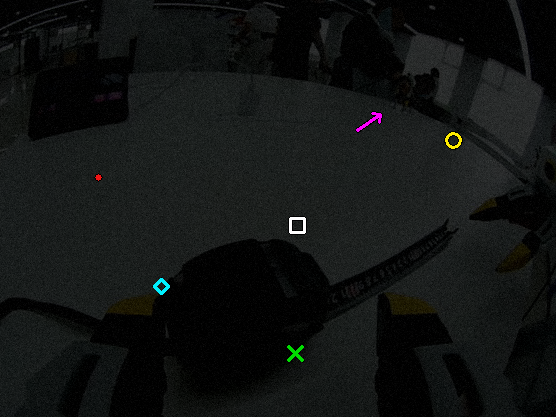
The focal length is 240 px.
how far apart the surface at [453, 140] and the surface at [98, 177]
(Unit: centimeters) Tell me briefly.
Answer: 137.3 centimetres or so.
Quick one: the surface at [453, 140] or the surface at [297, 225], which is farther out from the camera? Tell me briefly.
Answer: My answer is the surface at [453, 140].
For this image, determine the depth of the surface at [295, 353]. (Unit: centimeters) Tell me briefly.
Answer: Looks like 13.8 centimetres.
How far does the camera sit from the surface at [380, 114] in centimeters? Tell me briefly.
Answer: 82.7 centimetres.
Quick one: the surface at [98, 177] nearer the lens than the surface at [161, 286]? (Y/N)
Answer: N
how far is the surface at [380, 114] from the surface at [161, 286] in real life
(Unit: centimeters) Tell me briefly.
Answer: ~94.4 centimetres
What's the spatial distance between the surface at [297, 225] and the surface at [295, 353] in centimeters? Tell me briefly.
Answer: Estimated: 13.2 centimetres.
